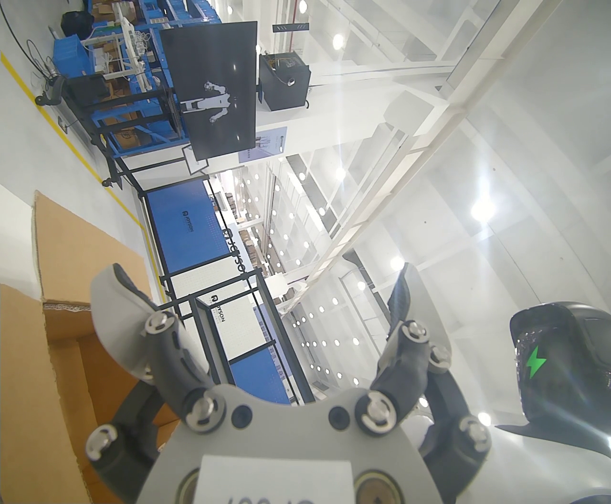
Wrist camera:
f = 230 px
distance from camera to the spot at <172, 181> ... 366 centimetres
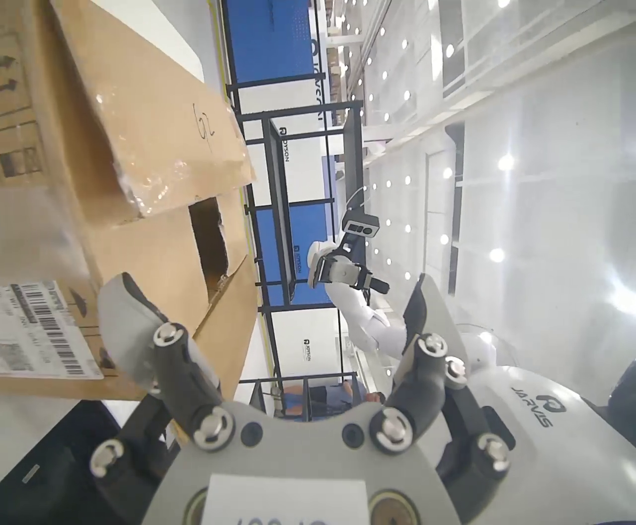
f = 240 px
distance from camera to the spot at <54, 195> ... 10 centimetres
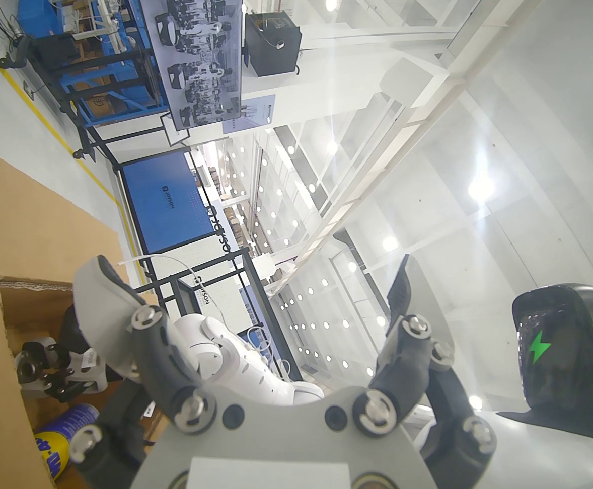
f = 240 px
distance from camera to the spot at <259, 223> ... 631 centimetres
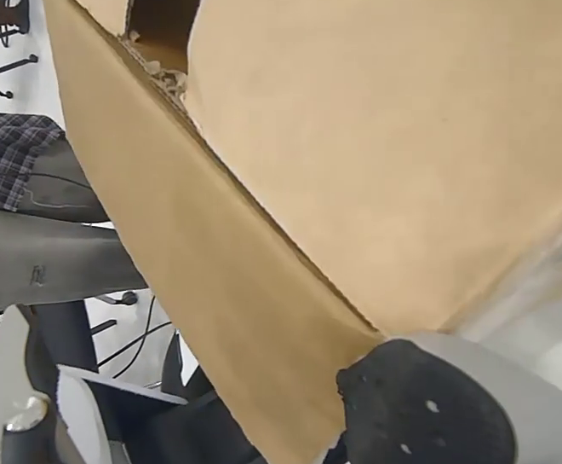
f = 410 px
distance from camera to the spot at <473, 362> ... 8 centimetres
